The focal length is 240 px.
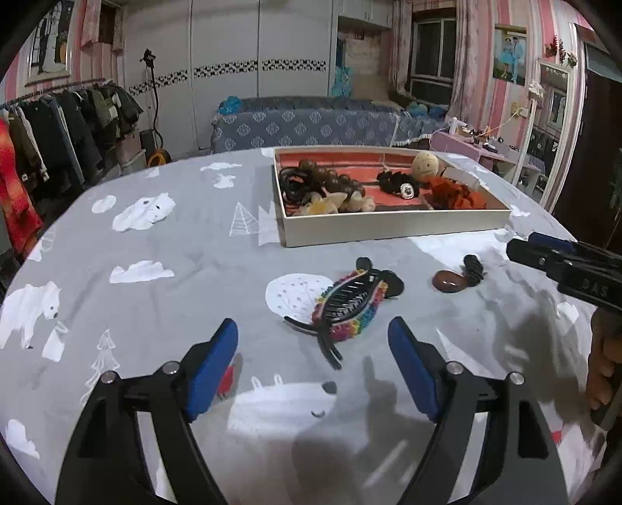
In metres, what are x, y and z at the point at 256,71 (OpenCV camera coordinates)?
(-0.744, -2.481, 2.469)

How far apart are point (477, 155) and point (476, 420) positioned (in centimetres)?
178.2

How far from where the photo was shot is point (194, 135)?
2.783 metres

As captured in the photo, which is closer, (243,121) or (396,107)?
(243,121)

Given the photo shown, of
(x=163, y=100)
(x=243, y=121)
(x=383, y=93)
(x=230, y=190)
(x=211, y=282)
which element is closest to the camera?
(x=211, y=282)

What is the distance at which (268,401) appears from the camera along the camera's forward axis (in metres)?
0.121

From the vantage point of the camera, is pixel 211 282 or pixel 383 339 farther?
pixel 211 282

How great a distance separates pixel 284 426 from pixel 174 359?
0.289 feet

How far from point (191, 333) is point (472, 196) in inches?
14.46

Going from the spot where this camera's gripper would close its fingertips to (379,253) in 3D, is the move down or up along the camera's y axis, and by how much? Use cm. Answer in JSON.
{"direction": "up", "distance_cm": 3.6}

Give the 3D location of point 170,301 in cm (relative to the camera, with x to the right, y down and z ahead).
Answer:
(-11.9, 3.9, 17.4)

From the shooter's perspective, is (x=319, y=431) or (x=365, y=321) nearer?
(x=319, y=431)

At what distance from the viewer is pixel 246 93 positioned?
2649 millimetres

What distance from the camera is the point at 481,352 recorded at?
0.138 meters

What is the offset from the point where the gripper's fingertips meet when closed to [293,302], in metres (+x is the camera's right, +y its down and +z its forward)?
(-0.014, 0.002, 0.052)

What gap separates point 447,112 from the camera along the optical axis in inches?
76.77

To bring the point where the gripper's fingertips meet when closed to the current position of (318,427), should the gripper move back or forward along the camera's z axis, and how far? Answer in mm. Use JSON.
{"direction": "back", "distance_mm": 21}

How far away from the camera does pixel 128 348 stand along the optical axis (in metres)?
0.135

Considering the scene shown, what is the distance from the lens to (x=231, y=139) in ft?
4.211

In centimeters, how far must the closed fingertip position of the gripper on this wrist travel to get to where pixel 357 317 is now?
3.7

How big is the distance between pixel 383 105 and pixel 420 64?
0.995 m

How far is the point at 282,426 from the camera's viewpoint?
109 millimetres

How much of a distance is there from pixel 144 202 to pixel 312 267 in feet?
0.955

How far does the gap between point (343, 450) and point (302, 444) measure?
0.023 metres

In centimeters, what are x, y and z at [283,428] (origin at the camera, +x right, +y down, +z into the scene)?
(-1.6, 9.8, 10.8)

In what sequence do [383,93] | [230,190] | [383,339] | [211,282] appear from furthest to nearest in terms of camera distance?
[383,93]
[230,190]
[211,282]
[383,339]

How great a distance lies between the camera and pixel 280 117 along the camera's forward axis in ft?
4.249
